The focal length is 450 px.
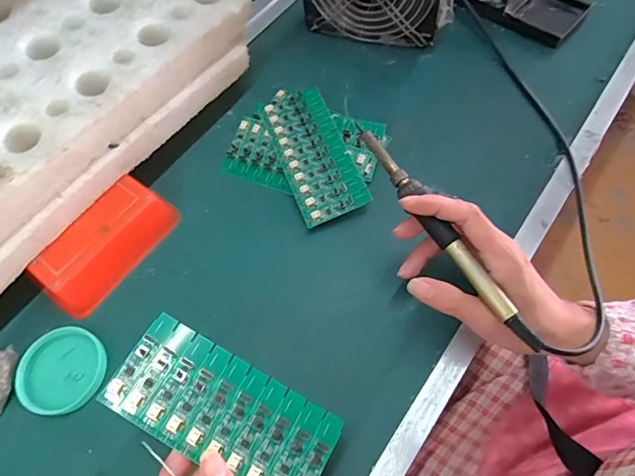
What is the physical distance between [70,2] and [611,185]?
4.731ft

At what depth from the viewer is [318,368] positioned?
1.199 feet

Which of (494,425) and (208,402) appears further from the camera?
(494,425)

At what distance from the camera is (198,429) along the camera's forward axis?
271 mm

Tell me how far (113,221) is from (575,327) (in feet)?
1.230

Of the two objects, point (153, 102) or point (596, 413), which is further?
point (596, 413)

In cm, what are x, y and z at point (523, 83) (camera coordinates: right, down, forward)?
(22.1, -16.6, 47.7)

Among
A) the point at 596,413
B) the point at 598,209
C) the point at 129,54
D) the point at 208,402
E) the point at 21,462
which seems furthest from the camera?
the point at 598,209

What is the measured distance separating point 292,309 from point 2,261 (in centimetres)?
23.3

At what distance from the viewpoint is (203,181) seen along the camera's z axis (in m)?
0.443

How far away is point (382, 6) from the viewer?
1.541 ft

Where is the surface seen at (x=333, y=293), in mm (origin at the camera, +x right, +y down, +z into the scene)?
(14, 48, 389)

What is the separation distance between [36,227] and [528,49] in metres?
0.518

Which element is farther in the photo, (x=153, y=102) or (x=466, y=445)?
(x=466, y=445)

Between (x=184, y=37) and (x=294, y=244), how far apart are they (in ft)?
0.677

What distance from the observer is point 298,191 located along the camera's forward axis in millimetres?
414

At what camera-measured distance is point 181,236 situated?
41.6cm

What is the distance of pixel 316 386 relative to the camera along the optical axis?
0.360 m

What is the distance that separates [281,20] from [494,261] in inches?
14.45

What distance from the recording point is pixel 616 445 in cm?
39.3

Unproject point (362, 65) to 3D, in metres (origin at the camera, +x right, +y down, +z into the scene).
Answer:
(0.052, -0.196, 0.505)

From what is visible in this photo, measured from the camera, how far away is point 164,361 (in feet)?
0.933

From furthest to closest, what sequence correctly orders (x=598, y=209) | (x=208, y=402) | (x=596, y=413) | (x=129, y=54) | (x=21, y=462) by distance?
1. (x=598, y=209)
2. (x=596, y=413)
3. (x=129, y=54)
4. (x=21, y=462)
5. (x=208, y=402)
